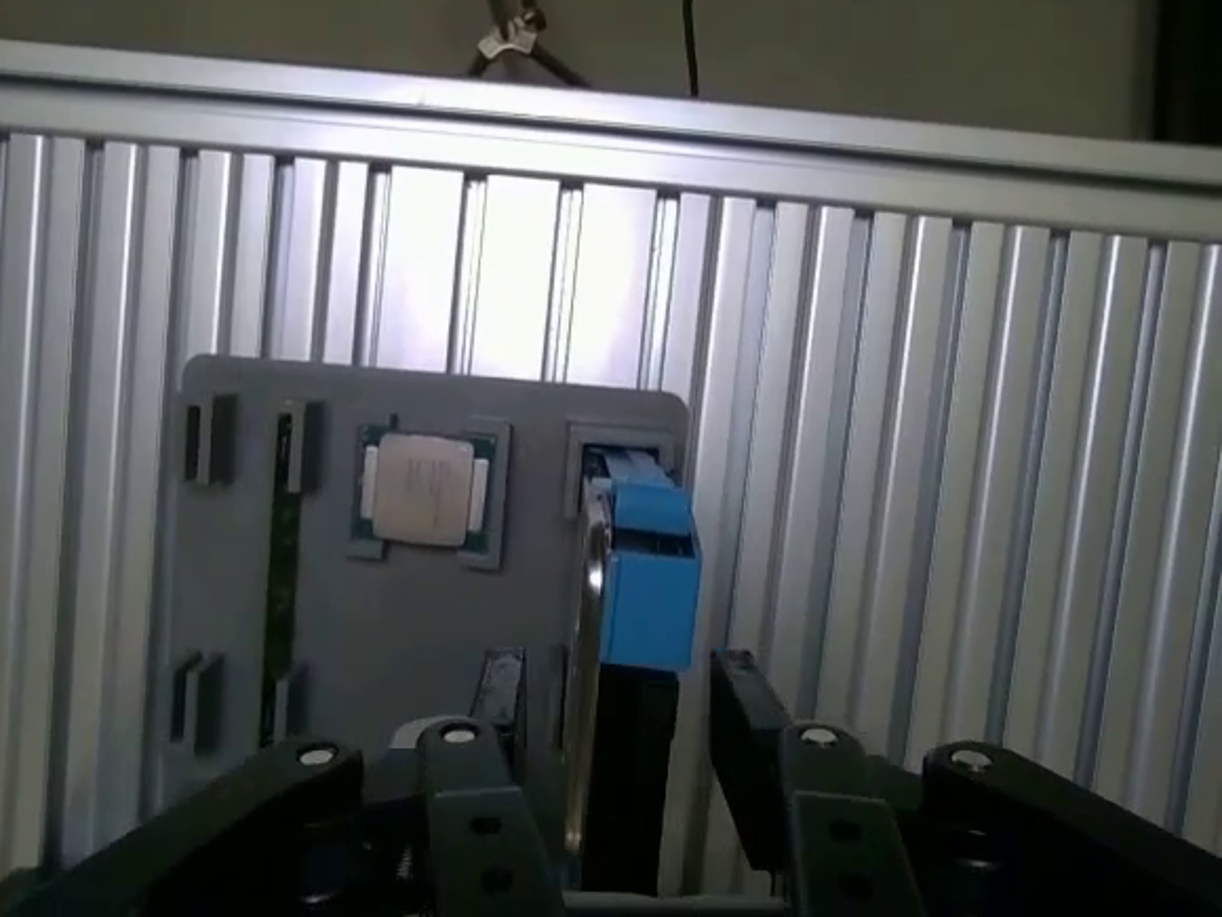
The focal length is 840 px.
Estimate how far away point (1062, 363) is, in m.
0.336
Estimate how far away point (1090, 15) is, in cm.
105.1
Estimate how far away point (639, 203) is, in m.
0.333
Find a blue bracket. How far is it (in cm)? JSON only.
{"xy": [654, 574], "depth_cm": 18.7}
